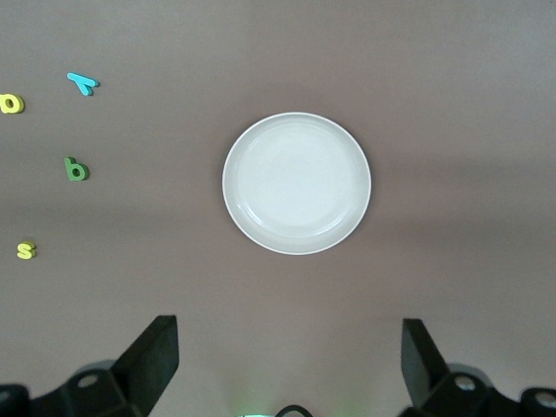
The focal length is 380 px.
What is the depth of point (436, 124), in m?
0.511
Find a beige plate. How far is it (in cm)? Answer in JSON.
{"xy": [297, 183], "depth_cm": 52.9}
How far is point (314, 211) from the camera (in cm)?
54.1
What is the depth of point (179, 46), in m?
0.480
